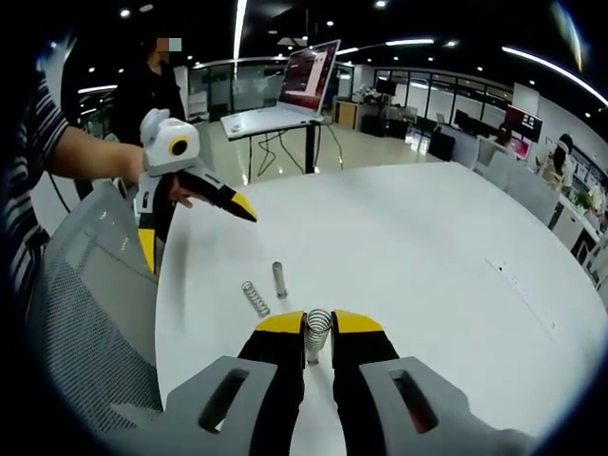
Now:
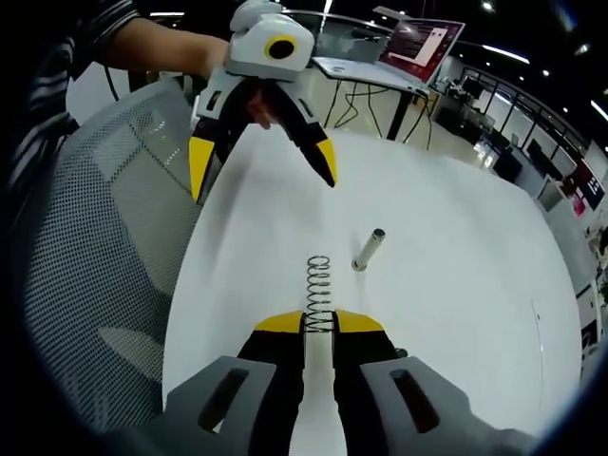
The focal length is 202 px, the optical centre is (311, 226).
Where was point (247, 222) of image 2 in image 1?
[194, 283]
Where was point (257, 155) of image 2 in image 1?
[191, 226]
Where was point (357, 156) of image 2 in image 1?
[272, 200]
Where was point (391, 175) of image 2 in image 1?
[304, 206]
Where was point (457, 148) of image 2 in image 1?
[389, 148]
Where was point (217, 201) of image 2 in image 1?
[169, 273]
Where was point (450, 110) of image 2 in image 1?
[371, 116]
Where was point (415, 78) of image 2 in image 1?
[308, 109]
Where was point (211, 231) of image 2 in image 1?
[171, 296]
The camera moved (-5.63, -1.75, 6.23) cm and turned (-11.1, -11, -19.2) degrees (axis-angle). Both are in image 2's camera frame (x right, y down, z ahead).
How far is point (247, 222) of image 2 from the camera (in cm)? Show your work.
Same point in image 1: (194, 283)
Lens distortion: too large to triangulate
Depth by eye ≈ 23.1 cm
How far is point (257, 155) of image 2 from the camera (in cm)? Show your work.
Same point in image 1: (191, 226)
Lens distortion: too large to triangulate
Depth by eye ≈ 32.6 cm
